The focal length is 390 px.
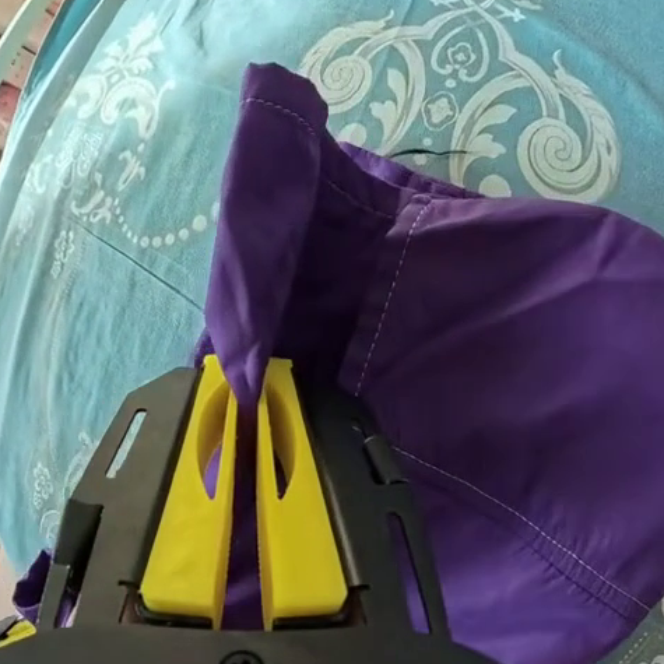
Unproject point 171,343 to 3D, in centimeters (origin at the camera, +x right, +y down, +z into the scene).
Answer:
(-14.8, 0.9, 34.0)

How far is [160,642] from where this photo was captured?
4.0 centimetres

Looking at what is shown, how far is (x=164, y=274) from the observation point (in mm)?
353

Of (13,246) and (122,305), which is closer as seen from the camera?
(122,305)

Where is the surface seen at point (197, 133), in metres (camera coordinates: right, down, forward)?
(-0.131, -0.211, 0.366)

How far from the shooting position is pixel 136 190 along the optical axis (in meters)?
0.384

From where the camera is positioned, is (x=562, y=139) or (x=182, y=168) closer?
(x=562, y=139)

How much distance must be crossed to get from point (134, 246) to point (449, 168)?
1.019 ft

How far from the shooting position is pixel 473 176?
27.8cm

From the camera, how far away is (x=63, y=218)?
42.1 centimetres

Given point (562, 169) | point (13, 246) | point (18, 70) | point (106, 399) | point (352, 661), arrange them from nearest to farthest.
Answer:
point (352, 661) < point (562, 169) < point (106, 399) < point (13, 246) < point (18, 70)

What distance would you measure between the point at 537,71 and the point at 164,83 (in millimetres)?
400

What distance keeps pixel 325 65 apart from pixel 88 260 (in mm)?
334

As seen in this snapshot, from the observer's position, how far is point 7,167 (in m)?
0.488

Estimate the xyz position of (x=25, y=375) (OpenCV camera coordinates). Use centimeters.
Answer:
(-40.1, 5.1, 40.6)

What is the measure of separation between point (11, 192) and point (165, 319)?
17.39 inches

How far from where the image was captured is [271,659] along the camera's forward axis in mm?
42

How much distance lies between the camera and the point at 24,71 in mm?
1349

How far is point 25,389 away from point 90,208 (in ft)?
0.836

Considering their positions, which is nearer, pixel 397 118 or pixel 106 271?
pixel 397 118

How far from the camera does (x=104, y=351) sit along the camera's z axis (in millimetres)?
367

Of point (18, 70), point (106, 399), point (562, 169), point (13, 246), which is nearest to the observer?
point (562, 169)

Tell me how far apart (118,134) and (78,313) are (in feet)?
0.768
